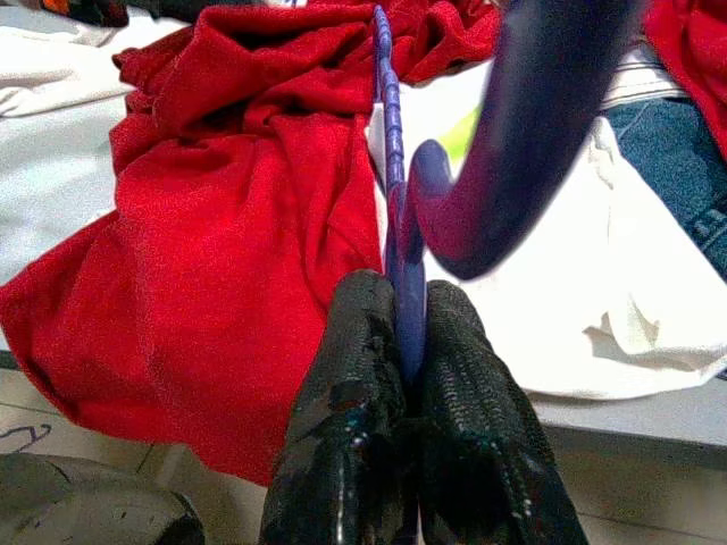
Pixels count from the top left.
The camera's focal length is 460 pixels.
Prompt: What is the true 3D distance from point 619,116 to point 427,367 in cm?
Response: about 21.7 centimetres

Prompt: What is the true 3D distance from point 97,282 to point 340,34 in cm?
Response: about 16.8 centimetres

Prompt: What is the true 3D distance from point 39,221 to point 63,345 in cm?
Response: about 11.9 centimetres

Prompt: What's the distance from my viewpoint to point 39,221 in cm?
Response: about 27.7 centimetres

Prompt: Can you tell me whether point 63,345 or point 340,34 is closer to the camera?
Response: point 63,345

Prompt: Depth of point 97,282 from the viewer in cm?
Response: about 20.7 centimetres

